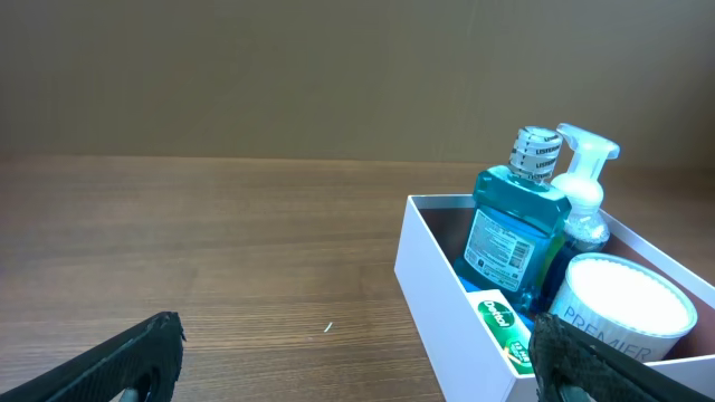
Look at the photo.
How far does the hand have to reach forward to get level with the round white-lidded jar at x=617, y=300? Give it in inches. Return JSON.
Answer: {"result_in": 5.1}
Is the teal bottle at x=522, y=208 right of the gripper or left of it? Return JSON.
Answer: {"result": "right"}
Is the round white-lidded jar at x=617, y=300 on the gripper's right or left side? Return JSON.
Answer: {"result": "right"}
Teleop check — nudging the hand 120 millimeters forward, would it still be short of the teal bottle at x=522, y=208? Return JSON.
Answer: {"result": true}
